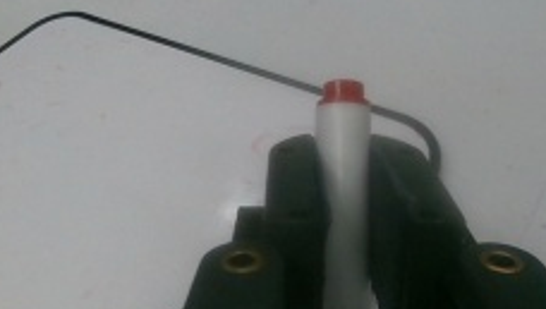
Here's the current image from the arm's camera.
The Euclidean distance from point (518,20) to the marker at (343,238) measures sixteen centimetres.
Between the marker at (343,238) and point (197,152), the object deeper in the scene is point (197,152).
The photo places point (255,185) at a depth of seventeen centimetres.
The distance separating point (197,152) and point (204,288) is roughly twelve centimetres.
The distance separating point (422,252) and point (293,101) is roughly twelve centimetres.
